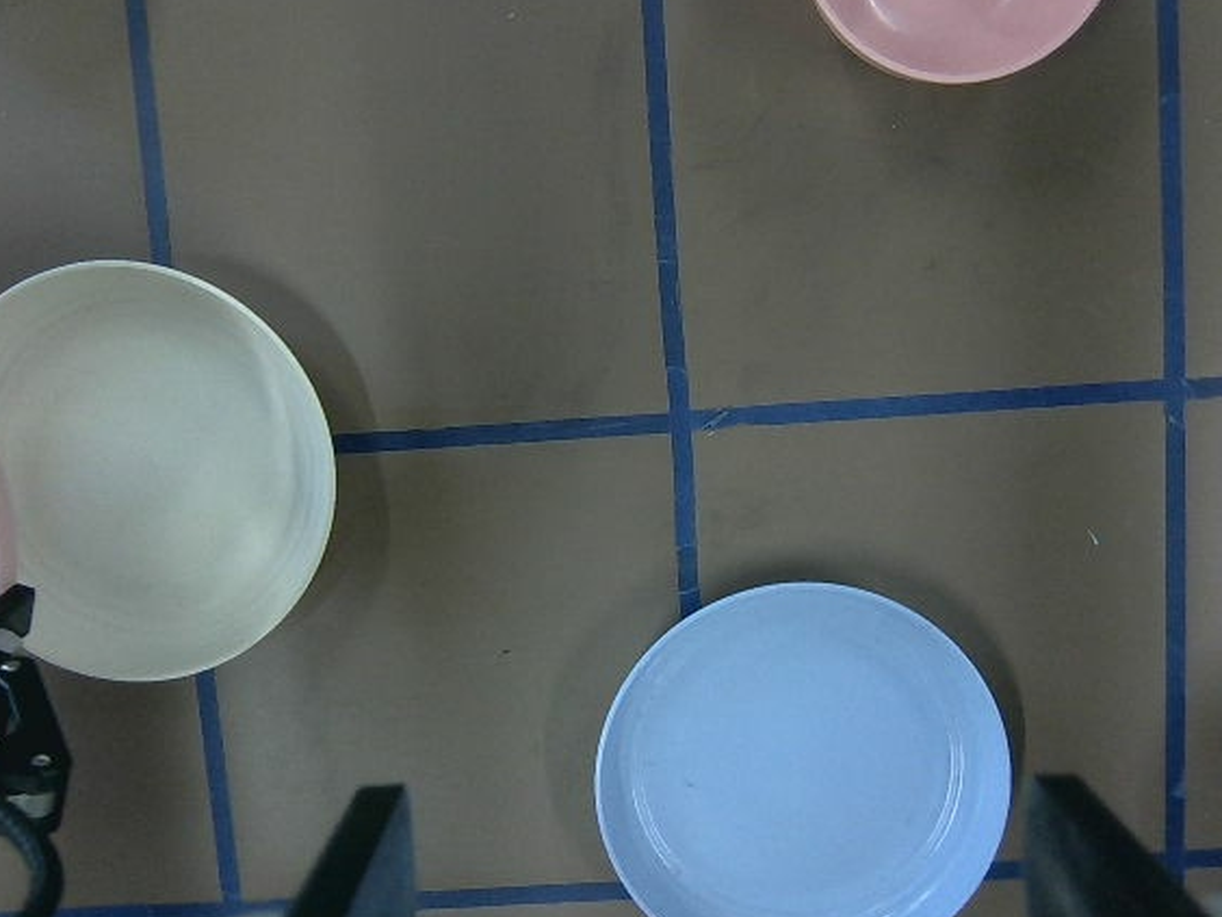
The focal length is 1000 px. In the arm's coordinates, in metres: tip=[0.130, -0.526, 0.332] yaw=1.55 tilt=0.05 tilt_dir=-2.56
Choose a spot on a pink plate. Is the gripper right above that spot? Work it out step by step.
Pink plate: pixel (943, 1)
Where the gripper would land: (685, 523)
Gap right in the image: about 0.123 m
Gap up in the image: about 0.246 m
Image right, in the arm's axes = (cos(yaw), sin(yaw)) = (cos(1.55), sin(1.55)) = (0.021, 1.000)
Image up, in the arm's axes = (-sin(yaw), cos(yaw)) = (-1.000, 0.021)
Move = gap right * image right + gap up * image up = 0.123 * (0.021, 1.000) + 0.246 * (-1.000, 0.021) = (-0.243, 0.128) m
Goal = tip + move = (0.130, -0.526) + (-0.243, 0.128) = (-0.113, -0.398) m
Distance to move = sqrt((-0.243)^2 + 0.128^2) = 0.275 m
Lined up (within 0.02 m)? 0.275 >= 0.02, so no
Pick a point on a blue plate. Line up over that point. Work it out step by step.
Blue plate: pixel (802, 777)
Where the gripper would land: (685, 523)
Gap right in the image: about 0.058 m
Gap up in the image: about -0.132 m
Image right, in the arm's axes = (cos(yaw), sin(yaw)) = (cos(1.55), sin(1.55)) = (0.021, 1.000)
Image up, in the arm's axes = (-sin(yaw), cos(yaw)) = (-1.000, 0.021)
Move = gap right * image right + gap up * image up = 0.058 * (0.021, 1.000) + (-0.132) * (-1.000, 0.021) = (0.133, 0.055) m
Goal = tip + move = (0.130, -0.526) + (0.133, 0.055) = (0.263, -0.471) m
Distance to move = sqrt(0.133^2 + 0.055^2) = 0.144 m
Lined up to begin with (within 0.02 m)? 0.144 >= 0.02, so no
